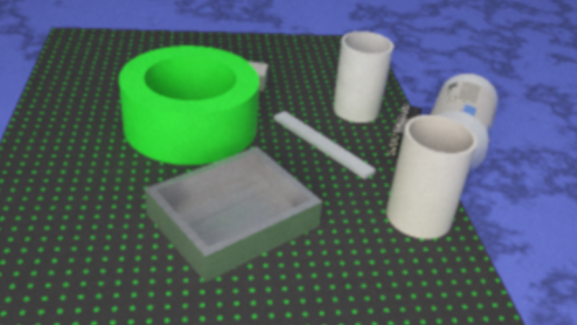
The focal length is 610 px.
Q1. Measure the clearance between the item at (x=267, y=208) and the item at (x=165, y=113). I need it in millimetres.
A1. ~26 millimetres

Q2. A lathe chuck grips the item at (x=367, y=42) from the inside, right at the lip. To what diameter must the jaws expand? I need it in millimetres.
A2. ~42 millimetres

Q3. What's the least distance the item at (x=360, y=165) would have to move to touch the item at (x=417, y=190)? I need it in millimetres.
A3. ~32 millimetres

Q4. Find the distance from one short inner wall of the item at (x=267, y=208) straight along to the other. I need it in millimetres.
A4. ~85 millimetres

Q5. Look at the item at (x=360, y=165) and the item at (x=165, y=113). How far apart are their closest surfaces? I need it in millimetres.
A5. ~18 millimetres

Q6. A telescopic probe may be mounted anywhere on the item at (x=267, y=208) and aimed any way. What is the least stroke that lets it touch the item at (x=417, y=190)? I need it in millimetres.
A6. ~55 millimetres

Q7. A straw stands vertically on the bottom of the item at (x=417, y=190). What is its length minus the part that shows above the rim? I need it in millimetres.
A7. ~68 millimetres

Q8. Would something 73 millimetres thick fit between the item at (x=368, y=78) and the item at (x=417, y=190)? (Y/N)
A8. Y

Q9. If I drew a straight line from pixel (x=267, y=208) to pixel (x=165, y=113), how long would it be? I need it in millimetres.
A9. ~107 millimetres

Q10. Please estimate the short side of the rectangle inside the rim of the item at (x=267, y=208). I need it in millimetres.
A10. ~67 millimetres

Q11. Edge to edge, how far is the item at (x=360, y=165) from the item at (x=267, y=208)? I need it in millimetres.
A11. ~64 millimetres

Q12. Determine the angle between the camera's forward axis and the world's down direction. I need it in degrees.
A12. ~54°

